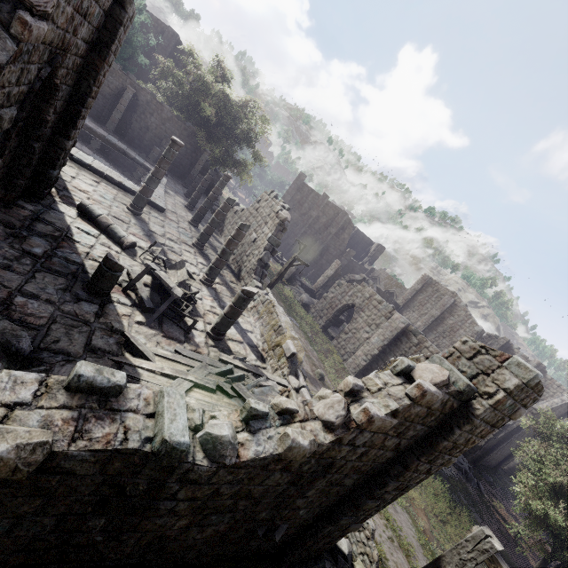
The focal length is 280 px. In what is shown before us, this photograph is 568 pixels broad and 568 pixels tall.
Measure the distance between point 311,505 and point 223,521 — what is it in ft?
6.49

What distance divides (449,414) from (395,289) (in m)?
41.7

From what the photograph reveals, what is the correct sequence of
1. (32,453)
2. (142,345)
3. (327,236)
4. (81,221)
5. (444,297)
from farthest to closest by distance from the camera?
(327,236) → (444,297) → (81,221) → (142,345) → (32,453)

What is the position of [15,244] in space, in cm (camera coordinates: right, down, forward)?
(-675, -99, 714)

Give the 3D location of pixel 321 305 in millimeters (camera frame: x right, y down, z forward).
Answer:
(3640, 2098, 27406)

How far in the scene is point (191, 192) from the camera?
23.7 metres

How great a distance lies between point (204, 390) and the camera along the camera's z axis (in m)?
6.96

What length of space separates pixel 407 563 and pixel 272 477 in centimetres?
945

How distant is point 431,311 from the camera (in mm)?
39469

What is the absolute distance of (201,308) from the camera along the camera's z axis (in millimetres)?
10930

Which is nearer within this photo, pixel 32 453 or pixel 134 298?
pixel 32 453

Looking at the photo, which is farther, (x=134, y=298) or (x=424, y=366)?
(x=134, y=298)

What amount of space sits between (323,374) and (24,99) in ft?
54.3

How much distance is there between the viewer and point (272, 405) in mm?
4719

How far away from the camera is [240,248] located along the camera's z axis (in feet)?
57.5

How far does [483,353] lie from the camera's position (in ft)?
19.1

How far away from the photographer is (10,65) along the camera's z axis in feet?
14.8

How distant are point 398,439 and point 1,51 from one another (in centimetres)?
926

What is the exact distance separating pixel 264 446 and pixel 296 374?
6.21 meters

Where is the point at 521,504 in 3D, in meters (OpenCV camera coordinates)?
(9.85, 9.15, 11.78)

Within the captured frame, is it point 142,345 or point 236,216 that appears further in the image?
point 236,216

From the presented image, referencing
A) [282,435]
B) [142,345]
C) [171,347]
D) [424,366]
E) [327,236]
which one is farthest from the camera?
[327,236]

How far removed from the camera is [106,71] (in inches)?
351
